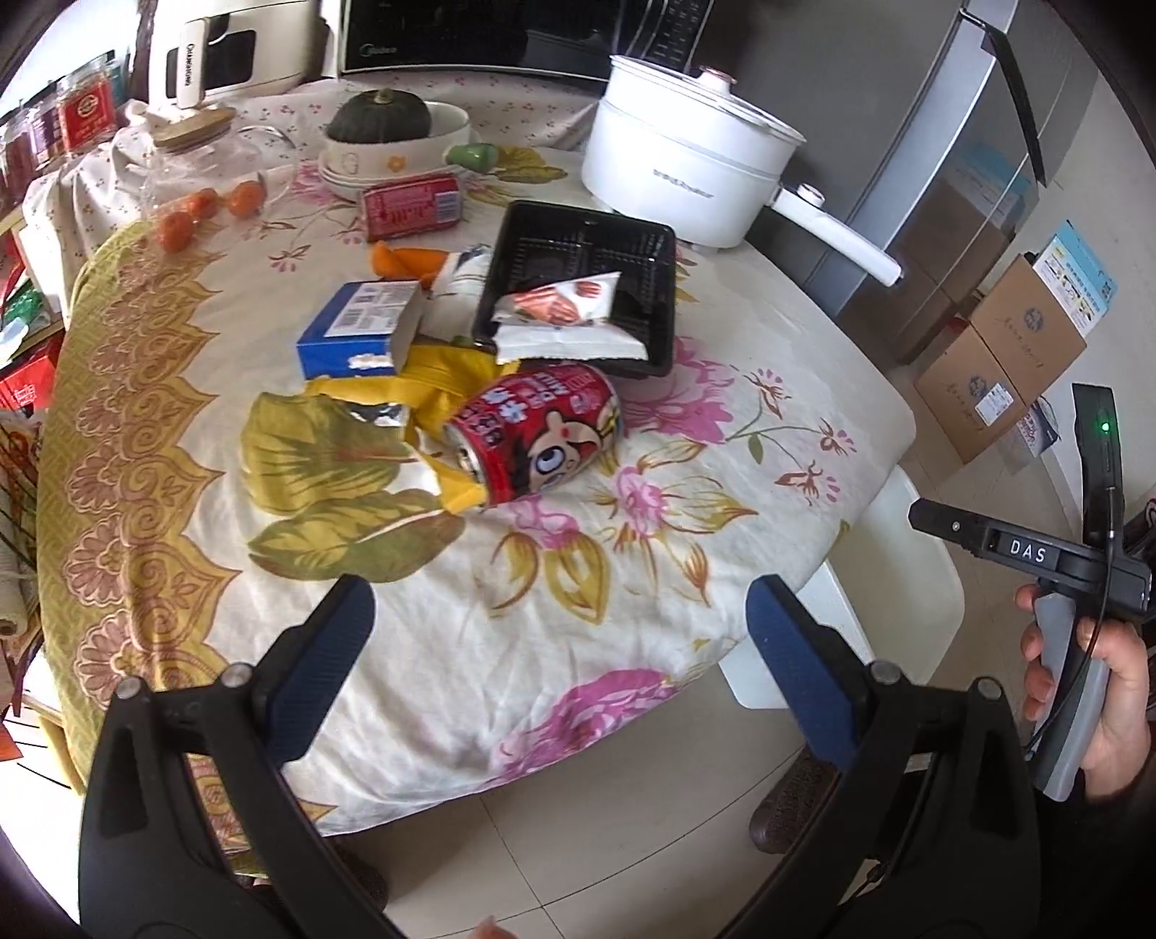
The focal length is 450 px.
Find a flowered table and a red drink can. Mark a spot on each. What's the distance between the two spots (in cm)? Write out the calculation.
Flowered table: at (651, 578), depth ≈ 22.8 cm
Red drink can: at (539, 441), depth ≈ 20.8 cm
Difference across the image ≈ 9.3 cm
Depth difference = 22.8 - 20.8 = 2.0 cm
Total distance = sqrt(difference across the image^2 + depth difference^2) = sqrt(9.3^2 + 2.0^2) = 9.5 cm
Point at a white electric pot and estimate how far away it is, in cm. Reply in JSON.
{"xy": [687, 181], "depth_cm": 36.5}
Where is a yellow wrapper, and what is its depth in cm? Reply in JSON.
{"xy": [434, 376], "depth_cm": 23.8}
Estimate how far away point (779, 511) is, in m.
0.265
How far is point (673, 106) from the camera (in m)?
0.310
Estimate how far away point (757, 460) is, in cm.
28.5
